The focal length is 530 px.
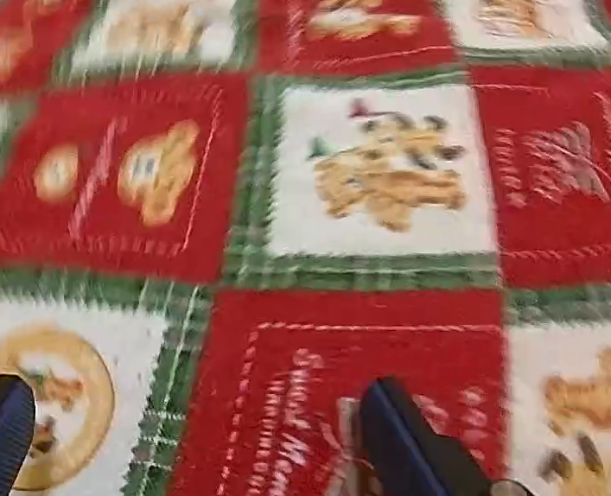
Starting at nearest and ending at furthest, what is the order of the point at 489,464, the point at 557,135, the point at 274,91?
the point at 489,464 → the point at 557,135 → the point at 274,91

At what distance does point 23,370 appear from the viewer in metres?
0.143

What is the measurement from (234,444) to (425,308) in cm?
6.4

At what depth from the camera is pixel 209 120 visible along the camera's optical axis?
196mm

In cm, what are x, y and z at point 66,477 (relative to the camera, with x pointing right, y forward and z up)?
(-6.3, 12.6, -6.4)

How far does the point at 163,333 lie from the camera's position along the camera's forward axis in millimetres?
150

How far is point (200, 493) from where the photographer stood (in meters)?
0.125

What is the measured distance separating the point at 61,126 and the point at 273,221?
10.5cm

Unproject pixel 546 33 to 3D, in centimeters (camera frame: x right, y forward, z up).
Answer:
(11.2, 20.7, 9.2)

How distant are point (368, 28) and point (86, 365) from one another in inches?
7.04

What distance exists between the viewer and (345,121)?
0.191 m

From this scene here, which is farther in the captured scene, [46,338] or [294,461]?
[46,338]

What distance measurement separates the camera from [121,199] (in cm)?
17.8

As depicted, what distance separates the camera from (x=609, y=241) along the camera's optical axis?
0.151 m

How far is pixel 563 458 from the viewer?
0.120 m

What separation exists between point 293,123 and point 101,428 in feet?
0.407

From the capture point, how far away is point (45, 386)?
0.141m

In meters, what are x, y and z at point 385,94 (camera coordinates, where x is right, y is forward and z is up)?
(0.032, 0.197, 0.058)

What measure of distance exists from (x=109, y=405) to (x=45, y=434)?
0.021 meters

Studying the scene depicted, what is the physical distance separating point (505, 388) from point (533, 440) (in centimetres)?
1.7

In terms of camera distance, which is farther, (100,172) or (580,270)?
(100,172)

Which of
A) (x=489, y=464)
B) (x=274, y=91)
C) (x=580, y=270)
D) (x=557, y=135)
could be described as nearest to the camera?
(x=489, y=464)

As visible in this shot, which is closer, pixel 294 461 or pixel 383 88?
pixel 294 461
